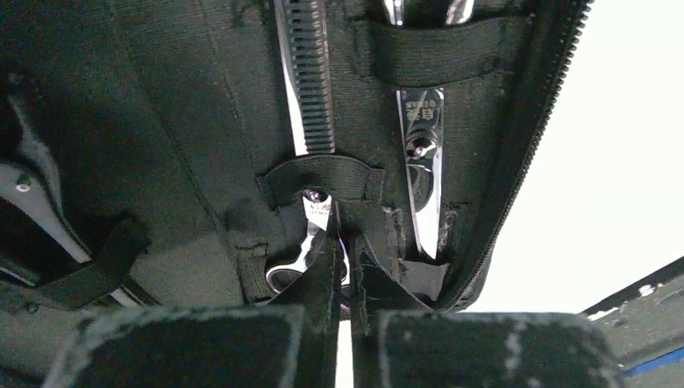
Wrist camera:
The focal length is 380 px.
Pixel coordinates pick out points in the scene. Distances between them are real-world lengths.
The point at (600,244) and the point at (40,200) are 186 mm apart.
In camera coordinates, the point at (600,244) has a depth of 145 mm.
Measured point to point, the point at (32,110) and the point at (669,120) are 175 mm apart.
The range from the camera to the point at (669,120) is 106 mm.
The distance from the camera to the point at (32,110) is 98 mm.
